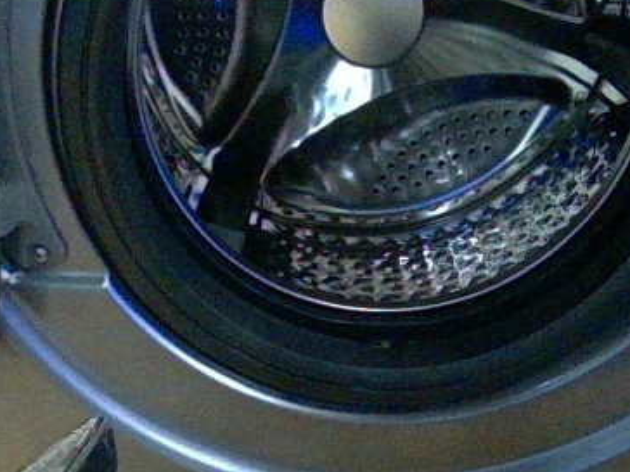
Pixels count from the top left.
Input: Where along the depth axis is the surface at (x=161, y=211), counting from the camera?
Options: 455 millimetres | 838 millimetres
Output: 455 millimetres
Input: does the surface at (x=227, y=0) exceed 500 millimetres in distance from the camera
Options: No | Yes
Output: Yes
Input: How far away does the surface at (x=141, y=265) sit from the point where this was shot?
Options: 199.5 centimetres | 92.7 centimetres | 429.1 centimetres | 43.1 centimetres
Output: 43.1 centimetres
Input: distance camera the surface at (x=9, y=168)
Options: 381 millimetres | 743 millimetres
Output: 381 millimetres
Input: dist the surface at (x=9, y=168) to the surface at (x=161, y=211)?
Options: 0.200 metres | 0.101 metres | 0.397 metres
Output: 0.101 metres
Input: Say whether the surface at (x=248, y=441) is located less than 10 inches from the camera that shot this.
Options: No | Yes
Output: No
